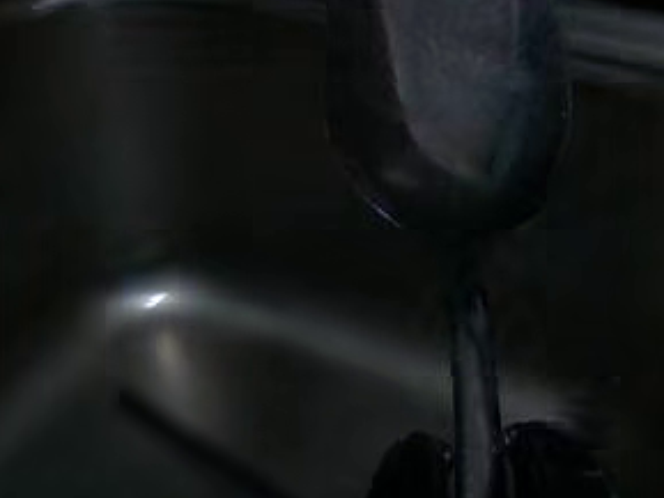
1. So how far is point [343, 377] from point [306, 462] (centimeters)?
approx 5.2 cm
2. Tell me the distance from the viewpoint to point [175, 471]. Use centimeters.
It's roughly 45.2 cm from the lens.
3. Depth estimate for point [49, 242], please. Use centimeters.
Approximately 46.5 cm.
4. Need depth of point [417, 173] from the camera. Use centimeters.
It's 12.8 cm away.
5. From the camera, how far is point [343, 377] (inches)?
Its depth is about 19.1 in.
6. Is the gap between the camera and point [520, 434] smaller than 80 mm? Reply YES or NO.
NO
